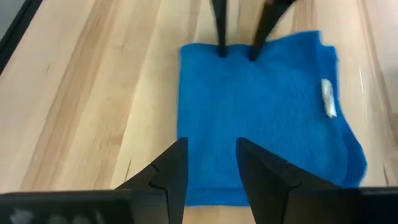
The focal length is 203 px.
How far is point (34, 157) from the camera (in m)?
0.175
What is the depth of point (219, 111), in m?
0.186
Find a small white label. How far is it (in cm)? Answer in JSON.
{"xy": [328, 98], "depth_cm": 18.3}
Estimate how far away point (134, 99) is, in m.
0.193
